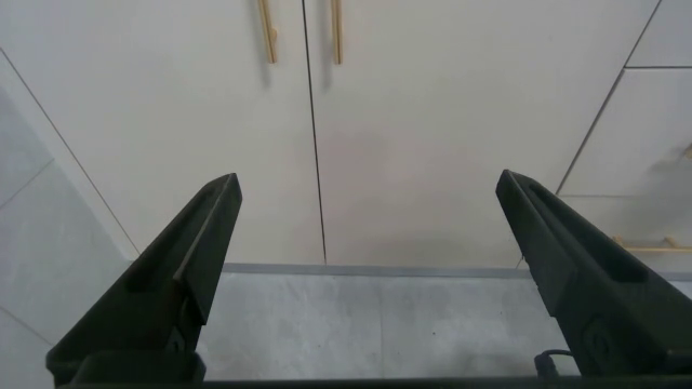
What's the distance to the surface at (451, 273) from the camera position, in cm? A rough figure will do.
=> around 80 cm
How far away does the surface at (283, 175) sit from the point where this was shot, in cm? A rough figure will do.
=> around 57 cm
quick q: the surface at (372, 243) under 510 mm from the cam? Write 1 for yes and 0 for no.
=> 0
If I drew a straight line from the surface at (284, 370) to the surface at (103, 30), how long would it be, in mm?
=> around 611 mm
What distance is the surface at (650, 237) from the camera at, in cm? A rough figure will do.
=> around 65 cm
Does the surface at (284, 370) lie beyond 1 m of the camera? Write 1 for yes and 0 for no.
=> 0
